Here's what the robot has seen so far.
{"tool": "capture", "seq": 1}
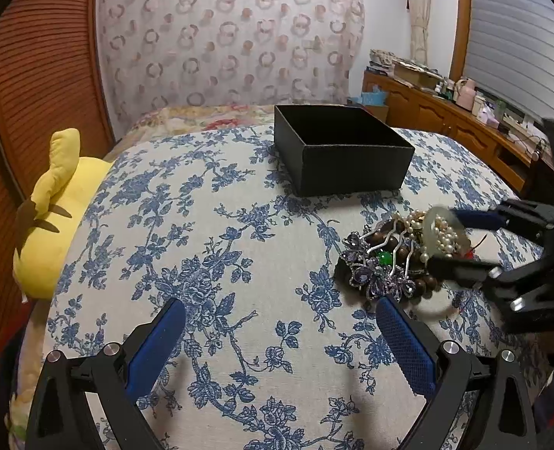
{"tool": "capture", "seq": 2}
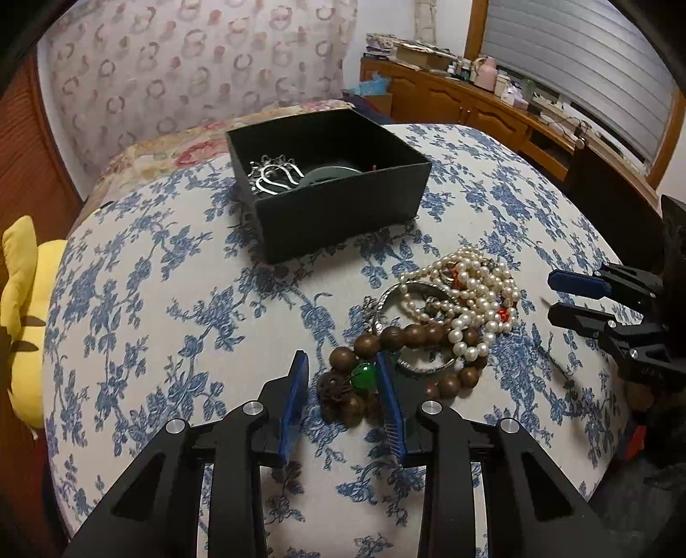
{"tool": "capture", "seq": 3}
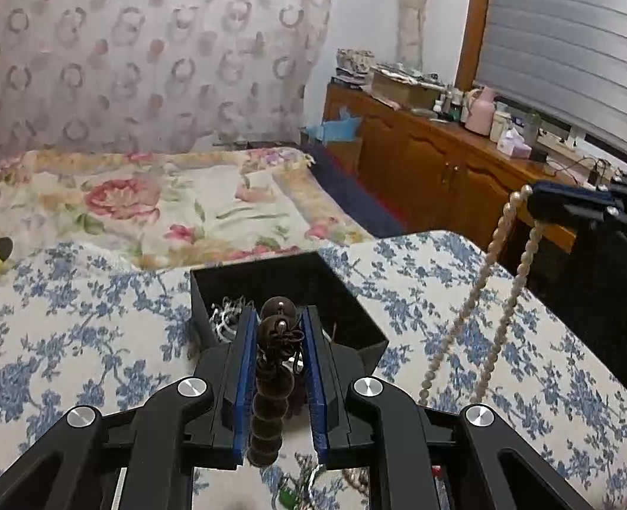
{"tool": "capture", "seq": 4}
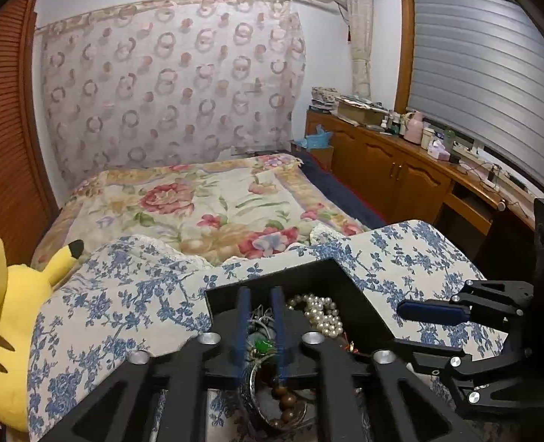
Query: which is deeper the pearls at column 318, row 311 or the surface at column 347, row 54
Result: the surface at column 347, row 54
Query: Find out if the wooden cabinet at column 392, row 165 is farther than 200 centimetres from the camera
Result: no
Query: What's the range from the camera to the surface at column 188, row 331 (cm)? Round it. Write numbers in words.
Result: twenty centimetres
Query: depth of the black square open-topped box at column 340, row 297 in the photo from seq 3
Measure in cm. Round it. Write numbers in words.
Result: thirty-three centimetres
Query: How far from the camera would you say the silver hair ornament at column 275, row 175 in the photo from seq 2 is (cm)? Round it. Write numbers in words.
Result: twenty-three centimetres
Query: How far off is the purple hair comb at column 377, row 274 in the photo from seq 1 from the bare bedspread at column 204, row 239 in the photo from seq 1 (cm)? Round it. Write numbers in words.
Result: fourteen centimetres
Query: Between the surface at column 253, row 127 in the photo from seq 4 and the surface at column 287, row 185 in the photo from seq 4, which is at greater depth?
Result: the surface at column 253, row 127 in the photo from seq 4
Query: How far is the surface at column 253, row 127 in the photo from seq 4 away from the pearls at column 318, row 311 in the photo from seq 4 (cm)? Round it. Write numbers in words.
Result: one hundred ninety-nine centimetres
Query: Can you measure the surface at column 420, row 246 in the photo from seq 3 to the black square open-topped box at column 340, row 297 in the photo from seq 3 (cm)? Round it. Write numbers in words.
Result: twenty-three centimetres
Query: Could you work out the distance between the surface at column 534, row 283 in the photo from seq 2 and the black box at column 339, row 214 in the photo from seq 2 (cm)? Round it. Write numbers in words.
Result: seventeen centimetres
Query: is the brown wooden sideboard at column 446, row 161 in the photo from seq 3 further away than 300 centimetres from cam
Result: no
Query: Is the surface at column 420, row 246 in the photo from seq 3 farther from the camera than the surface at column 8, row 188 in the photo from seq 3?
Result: no
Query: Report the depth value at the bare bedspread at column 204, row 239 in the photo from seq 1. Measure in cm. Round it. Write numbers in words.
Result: nineteen centimetres
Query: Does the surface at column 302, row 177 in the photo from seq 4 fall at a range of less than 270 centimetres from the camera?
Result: yes
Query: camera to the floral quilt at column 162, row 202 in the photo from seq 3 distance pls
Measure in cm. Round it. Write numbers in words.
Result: one hundred five centimetres
